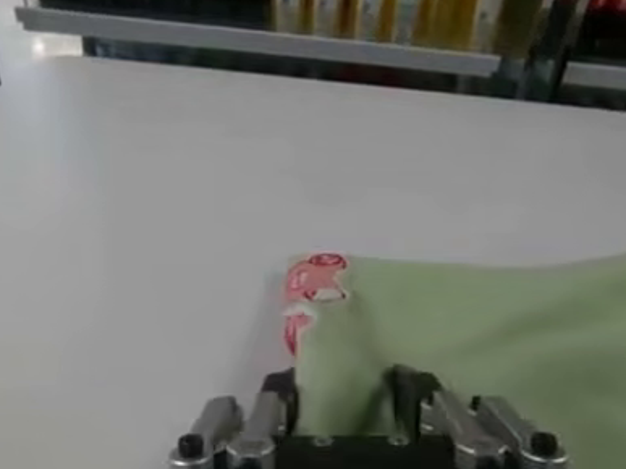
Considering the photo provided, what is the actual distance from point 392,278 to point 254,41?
81.2 cm

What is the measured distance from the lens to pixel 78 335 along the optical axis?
0.823ft

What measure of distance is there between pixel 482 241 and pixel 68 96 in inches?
14.90

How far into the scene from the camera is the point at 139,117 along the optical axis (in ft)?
1.51

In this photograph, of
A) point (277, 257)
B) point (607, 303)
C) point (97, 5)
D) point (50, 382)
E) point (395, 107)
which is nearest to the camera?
point (50, 382)

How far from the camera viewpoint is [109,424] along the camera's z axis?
213 millimetres

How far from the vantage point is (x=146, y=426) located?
0.701 feet

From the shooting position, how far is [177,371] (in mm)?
239

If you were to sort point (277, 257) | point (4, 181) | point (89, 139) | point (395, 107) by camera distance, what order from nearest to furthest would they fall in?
1. point (277, 257)
2. point (4, 181)
3. point (89, 139)
4. point (395, 107)

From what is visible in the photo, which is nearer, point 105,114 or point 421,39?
point 105,114

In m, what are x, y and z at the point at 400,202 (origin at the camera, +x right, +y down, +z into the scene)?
(0.062, -0.022, 0.383)

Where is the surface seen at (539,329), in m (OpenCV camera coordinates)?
(0.105, 0.044, 0.245)

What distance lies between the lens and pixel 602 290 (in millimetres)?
270

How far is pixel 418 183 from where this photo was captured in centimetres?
40.8

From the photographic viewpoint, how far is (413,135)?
481mm

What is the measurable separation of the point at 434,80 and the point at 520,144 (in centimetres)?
74.3

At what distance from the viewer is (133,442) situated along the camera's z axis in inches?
8.15

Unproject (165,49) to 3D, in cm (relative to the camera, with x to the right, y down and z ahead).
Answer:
(-31.6, -39.5, 116.4)

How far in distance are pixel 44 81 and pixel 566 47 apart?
80.7cm

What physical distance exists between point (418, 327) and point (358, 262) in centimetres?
5.0

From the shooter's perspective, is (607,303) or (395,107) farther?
(395,107)

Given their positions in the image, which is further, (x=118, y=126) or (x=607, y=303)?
(x=118, y=126)

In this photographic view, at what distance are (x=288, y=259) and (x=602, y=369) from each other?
171 millimetres
